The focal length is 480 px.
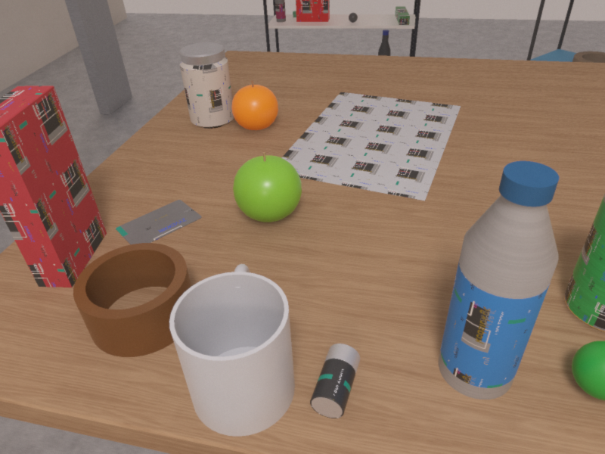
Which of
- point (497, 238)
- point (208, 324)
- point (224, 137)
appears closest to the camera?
point (497, 238)

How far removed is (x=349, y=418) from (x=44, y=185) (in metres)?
0.33

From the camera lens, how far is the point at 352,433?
346 mm

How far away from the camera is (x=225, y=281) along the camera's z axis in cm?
36.0

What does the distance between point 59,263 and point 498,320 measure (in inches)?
15.43

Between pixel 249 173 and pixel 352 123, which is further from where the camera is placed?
pixel 352 123

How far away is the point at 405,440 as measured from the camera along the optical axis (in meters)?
0.34

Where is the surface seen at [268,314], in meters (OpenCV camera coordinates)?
(-0.027, 0.068, 0.373)

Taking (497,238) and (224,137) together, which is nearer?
(497,238)

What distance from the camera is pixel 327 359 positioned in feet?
1.22

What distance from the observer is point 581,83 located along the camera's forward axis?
85.2cm

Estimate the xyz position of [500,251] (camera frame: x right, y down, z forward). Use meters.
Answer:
(0.119, 0.015, 0.289)

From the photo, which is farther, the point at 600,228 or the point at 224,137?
the point at 224,137

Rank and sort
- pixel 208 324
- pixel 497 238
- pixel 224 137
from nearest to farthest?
pixel 497 238
pixel 208 324
pixel 224 137

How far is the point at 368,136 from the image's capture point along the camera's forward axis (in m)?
0.72

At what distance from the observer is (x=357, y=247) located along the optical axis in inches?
20.20

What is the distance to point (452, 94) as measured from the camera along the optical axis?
2.744ft

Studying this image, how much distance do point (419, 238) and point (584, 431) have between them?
0.774ft

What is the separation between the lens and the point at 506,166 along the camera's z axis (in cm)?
28.5

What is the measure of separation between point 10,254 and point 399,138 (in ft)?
1.72

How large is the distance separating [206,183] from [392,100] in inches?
14.88

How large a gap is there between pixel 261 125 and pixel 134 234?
27.5 cm

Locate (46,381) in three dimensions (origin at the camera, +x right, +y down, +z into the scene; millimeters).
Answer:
(-210, 127, 392)
